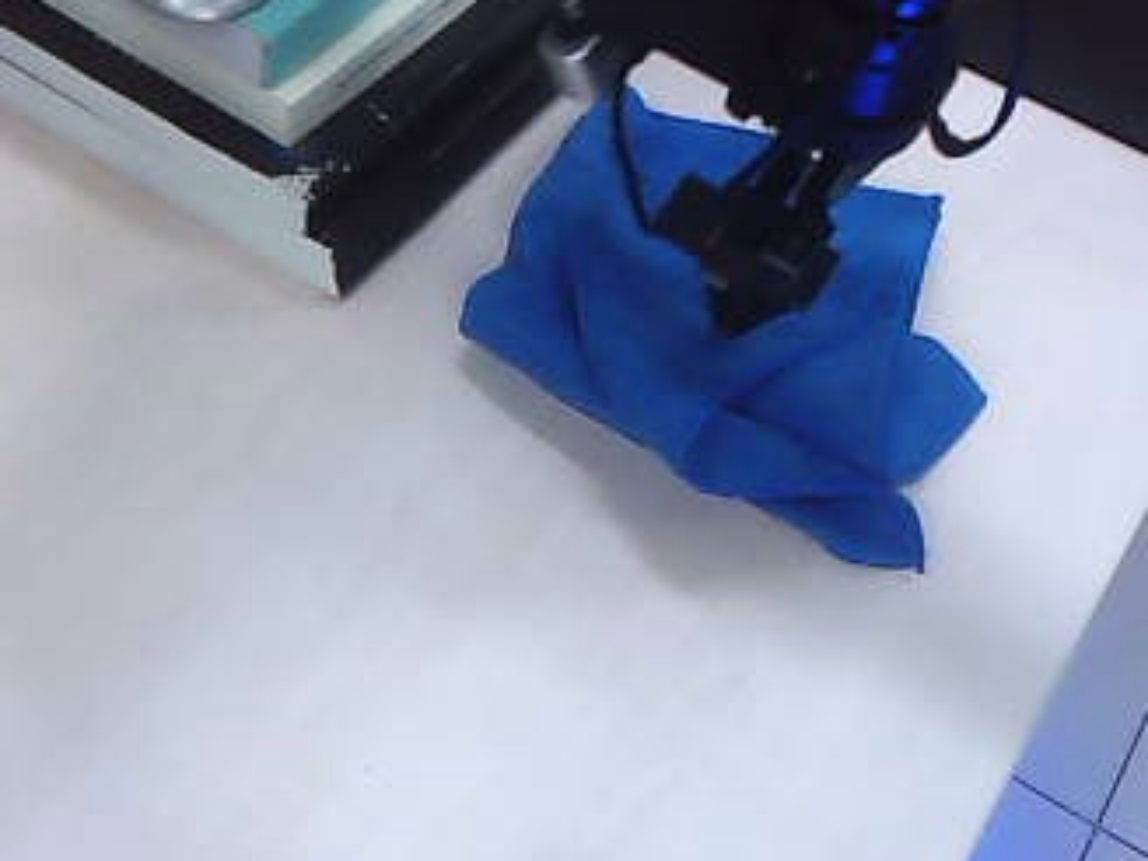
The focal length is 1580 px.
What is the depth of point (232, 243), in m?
0.668
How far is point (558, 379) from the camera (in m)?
0.613
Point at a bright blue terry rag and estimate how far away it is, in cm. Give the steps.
Position in the image: (817, 411)
Opposite edges: (524, 204), (976, 419)
Span in the image = sqrt((976 - 524)^2 + (419 - 204)^2) = 501 px
Real span: about 20.4 cm
Depth = focal length * real span / span in the image = 1580 * 20.4 / 501 = 64.3 cm
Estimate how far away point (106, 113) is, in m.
0.657
